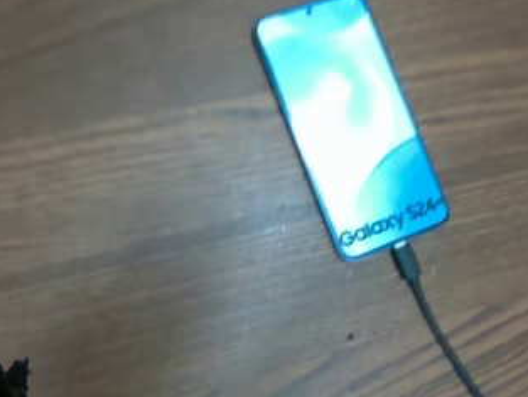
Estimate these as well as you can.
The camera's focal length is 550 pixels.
Please work out how wide the phone at [328, 63] is. Spell it out. three inches
How long is the phone at [328, 63], measured along its longest visible side? Spell it out. six inches
Estimate the distance from the camera to the phone at [328, 63]. Spell it out. thirteen inches
